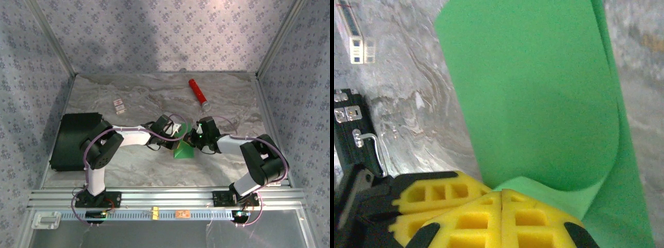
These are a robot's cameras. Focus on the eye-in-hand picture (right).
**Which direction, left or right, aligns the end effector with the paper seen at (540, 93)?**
The answer is right.

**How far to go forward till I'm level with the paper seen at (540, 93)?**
Roughly 2 cm.

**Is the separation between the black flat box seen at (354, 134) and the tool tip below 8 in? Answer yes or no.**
no

